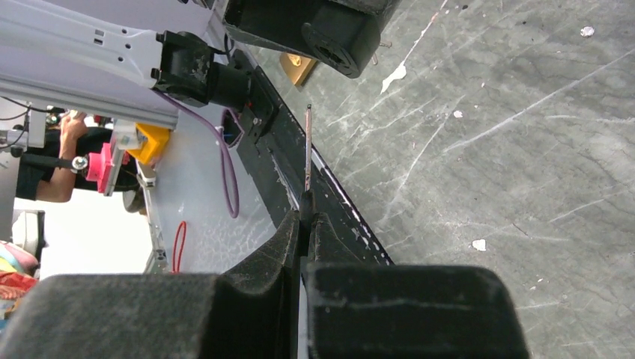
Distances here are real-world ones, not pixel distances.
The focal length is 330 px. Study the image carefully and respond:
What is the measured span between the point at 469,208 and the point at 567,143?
7.8cm

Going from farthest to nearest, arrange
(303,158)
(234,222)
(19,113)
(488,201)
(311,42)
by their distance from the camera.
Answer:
(19,113) → (234,222) → (303,158) → (488,201) → (311,42)

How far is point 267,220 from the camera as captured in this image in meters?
0.46

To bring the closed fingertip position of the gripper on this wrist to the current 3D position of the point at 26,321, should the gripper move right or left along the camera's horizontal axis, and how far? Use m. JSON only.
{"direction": "left", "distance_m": 0.022}

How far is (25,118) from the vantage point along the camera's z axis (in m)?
0.76

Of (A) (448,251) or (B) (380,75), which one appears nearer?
(A) (448,251)

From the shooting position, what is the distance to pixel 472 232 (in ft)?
0.82

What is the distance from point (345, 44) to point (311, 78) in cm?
31.7

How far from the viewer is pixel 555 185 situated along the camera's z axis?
214mm

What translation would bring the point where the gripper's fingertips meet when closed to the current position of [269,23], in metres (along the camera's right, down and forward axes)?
(-0.022, -0.099, 0.018)

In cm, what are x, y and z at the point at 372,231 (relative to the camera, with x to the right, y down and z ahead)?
(4.9, 5.3, 32.2)

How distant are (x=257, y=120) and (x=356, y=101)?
0.601ft

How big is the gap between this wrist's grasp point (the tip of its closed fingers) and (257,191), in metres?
0.35

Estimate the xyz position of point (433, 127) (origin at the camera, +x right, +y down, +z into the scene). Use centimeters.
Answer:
(9.7, -4.4, 28.6)

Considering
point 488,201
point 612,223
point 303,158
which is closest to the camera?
point 612,223

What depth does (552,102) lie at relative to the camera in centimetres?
22.1

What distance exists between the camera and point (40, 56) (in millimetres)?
604

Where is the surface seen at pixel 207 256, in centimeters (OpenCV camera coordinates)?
(-21.2, 14.4, 59.2)

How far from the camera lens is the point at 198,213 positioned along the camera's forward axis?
2.107 ft

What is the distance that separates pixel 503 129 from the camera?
0.24 m

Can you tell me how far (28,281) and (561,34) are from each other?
10.144 feet

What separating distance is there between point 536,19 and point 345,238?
0.820 feet

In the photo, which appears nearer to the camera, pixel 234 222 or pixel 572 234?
pixel 572 234

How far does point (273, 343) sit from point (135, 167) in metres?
1.50

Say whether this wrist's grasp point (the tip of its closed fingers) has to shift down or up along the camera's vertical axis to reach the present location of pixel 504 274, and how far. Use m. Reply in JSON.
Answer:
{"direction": "down", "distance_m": 0.051}

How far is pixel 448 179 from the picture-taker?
27.0 centimetres
